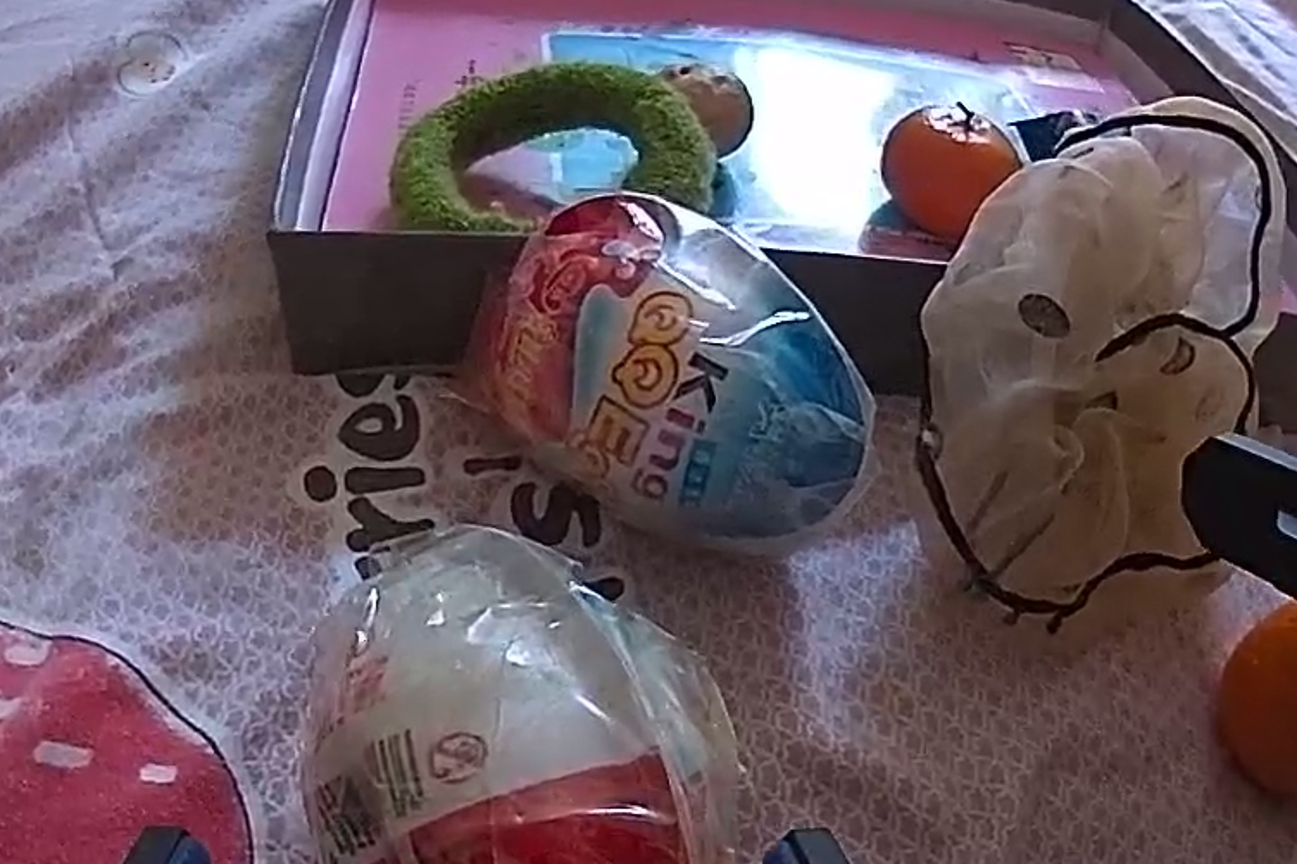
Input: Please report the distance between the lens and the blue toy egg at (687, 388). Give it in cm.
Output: approx. 15.7 cm
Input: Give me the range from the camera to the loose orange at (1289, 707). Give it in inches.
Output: approx. 5.8 in
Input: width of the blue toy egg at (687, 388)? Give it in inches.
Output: approx. 2.7 in
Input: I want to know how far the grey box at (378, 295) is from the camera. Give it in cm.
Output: approx. 20.8 cm
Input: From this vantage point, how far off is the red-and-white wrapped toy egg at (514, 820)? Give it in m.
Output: approx. 0.109 m
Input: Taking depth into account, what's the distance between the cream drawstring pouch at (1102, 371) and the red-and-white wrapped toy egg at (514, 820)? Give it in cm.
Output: approx. 13.9 cm
